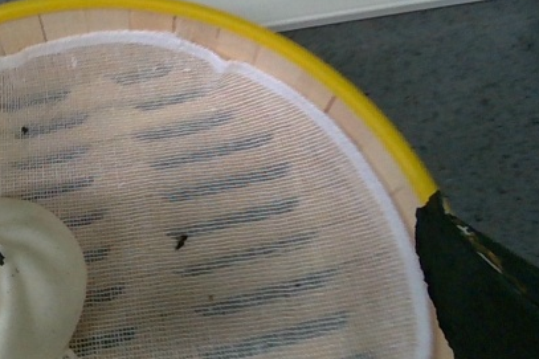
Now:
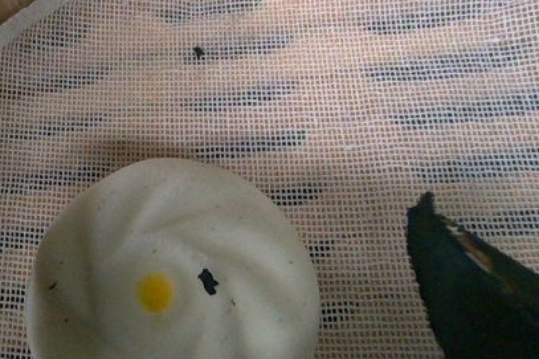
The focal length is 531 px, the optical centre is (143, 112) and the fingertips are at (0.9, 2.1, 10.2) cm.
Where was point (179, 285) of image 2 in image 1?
out of view
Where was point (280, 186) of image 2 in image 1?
[76, 213]
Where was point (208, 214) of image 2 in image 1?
[11, 224]
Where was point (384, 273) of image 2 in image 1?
[141, 262]
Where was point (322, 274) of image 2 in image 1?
[101, 267]
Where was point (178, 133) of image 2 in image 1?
[9, 185]
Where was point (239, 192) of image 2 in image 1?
[31, 211]
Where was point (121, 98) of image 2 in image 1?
out of view
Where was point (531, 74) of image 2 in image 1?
[234, 129]
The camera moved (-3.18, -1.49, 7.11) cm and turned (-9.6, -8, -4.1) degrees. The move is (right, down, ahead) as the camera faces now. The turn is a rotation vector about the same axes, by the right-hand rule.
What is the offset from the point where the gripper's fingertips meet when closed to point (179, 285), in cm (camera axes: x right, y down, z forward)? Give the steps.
In image 1: out of view, so can't triangulate
Estimated depth ≈ 9.1 cm
Right of the camera = (x - centre x) · depth / focal length = (179 - 143) · 9.1 / 531 = 0.6 cm
Down from the camera = (y - centre y) · depth / focal length = (285 - 112) · 9.1 / 531 = 3.0 cm
Offset = (right, down, depth) - fingertips = (0.6, 3.0, 9.1) - (0.9, 2.1, 10.2) = (-0.3, 0.9, -1.1) cm
Between the fingers? yes
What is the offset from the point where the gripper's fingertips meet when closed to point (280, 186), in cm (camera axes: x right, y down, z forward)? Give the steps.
In image 1: (76, 213)
Lens distortion: small
Corrected for the turn = (76, 213) rotated by (9.6, 8, 4.1) degrees = (147, 120)
Parallax in x = 147 - 280 = -133 px
Pixels from centre = 147 - 143 = 4 px
Depth = (focal length · move right - pixels from centre · move ahead) / parallax = (531 · (-3.18) - 4 · 7.11) / (-133) = (-1688.58 - 28.44) / (-133) = -1717.02 / (-133) = 12.9 cm
Right of the camera = (x - centre x) · depth / focal length = (280 - 143) · 12.9 / 531 = 3.3 cm
Down from the camera = (y - centre y) · depth / focal length = (186 - 112) · 12.9 / 531 = 1.8 cm
Offset = (right, down, depth) - fingertips = (3.3, 1.8, 12.9) - (0.9, 2.1, 10.2) = (2.4, -0.3, 2.7) cm
Between the fingers? no
